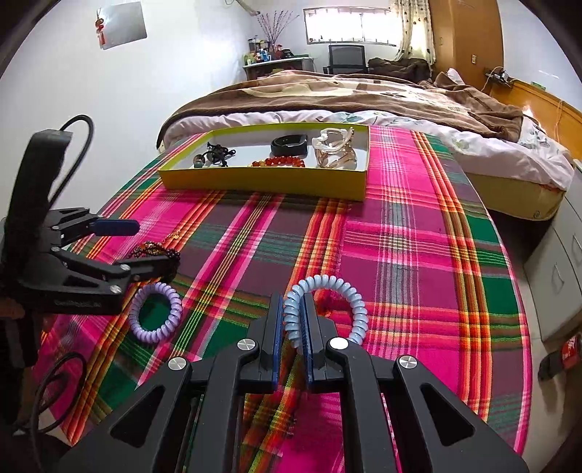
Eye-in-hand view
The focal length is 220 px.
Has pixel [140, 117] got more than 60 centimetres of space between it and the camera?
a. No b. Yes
b.
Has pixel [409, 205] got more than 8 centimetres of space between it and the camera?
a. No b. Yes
b.
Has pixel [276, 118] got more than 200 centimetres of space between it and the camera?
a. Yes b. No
b.
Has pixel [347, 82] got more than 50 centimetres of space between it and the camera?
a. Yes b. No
a.
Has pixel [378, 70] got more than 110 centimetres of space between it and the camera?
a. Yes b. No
a.
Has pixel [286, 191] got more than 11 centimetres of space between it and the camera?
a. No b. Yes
b.
